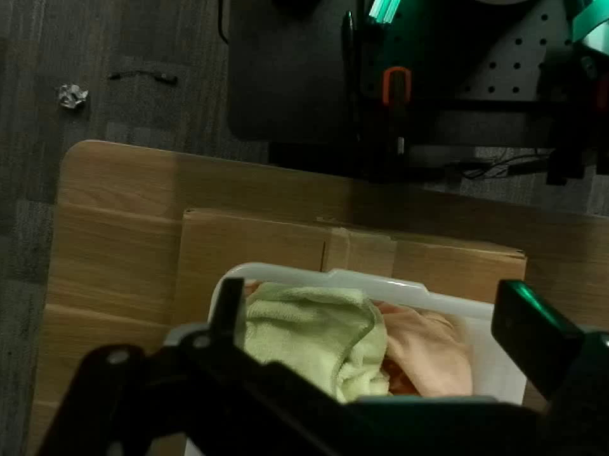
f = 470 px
The distance from the camera to point (472, 223) is 29.3 inches.
Seen from the camera, point (247, 250) lies at a depth of 18.8 inches.
Seen from the camera, point (602, 79) lies at a depth of 19.7 inches.
Seen from the camera, point (345, 97) lies at a depth of 20.2 inches.
The segment joining point (345, 97) and point (247, 250) has a length of 7.8 inches.
The depth of point (505, 144) is 20.7 inches.
